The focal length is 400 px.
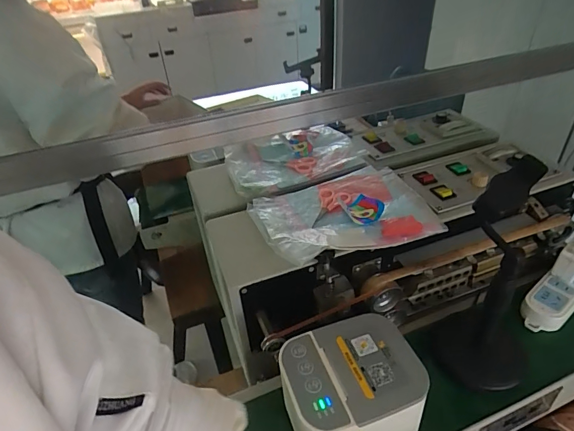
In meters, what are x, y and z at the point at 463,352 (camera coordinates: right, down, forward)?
(0.232, 0.179, 0.519)

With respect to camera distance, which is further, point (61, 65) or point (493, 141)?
point (493, 141)

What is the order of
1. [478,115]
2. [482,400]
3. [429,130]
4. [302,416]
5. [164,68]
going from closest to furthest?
[302,416], [482,400], [429,130], [478,115], [164,68]

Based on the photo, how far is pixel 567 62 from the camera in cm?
60.6

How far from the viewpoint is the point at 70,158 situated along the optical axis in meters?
0.440

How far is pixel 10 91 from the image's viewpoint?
566 mm

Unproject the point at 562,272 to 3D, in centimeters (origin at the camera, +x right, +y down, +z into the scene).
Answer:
(38.2, 7.9, 55.0)

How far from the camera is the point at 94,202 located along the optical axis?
0.812 metres

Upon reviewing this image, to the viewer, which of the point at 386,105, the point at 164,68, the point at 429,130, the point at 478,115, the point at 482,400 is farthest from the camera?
the point at 164,68

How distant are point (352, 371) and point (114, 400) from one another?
250mm

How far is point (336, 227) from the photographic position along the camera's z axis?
20.18 inches

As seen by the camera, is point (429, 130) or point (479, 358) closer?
point (479, 358)

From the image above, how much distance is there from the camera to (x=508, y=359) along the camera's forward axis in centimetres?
49.1

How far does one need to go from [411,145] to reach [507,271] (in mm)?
317

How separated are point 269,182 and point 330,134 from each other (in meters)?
0.161

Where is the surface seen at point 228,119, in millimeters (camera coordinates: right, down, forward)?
(-73, -121, 499)

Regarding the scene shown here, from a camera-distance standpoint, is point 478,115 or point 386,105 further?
point 478,115

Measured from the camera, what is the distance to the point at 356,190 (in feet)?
1.888

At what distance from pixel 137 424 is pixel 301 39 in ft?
7.472

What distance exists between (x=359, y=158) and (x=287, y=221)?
0.183 metres

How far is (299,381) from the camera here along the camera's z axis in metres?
0.397

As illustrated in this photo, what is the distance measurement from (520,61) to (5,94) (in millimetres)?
744

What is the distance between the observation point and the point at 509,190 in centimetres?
37.8
